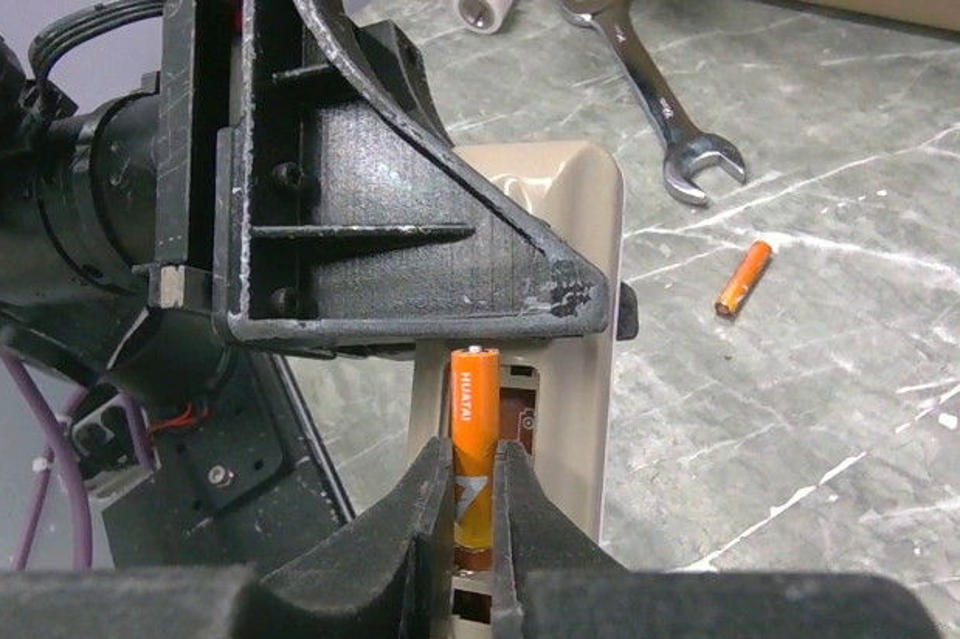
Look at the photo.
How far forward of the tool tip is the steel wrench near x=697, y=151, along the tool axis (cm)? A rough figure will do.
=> 26
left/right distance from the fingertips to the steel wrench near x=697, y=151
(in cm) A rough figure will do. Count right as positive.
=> +12
